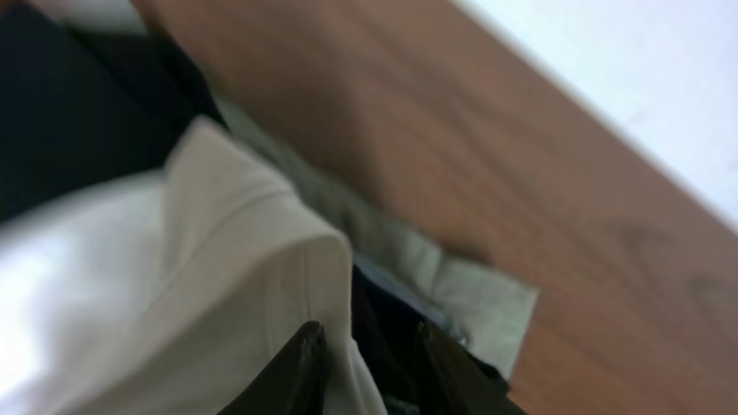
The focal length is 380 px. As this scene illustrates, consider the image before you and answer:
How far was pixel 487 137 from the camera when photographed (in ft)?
0.90

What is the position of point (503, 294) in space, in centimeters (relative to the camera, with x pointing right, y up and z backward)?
(6.7, -4.4, -18.9)

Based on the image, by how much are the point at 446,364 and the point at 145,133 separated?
162mm

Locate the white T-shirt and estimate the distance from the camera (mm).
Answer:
[150, 265], 147 mm

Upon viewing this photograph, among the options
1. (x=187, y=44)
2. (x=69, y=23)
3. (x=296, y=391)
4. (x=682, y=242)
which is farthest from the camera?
(x=682, y=242)

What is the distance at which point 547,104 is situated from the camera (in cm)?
31.7

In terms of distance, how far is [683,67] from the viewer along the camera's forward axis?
0.28 metres

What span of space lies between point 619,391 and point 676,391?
2.51 inches

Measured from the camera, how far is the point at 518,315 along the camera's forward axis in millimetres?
189

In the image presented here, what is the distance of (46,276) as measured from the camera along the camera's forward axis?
13.4 centimetres

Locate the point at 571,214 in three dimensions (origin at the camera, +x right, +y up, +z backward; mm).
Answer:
(154, -5, -288)

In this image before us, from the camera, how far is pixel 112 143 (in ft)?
0.52

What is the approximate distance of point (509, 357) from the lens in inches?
7.22

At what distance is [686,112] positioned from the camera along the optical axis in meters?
0.30

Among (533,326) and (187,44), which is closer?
(187,44)

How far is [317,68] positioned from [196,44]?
6.8cm

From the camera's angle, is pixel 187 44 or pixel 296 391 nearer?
pixel 296 391

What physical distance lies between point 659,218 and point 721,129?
0.09 meters
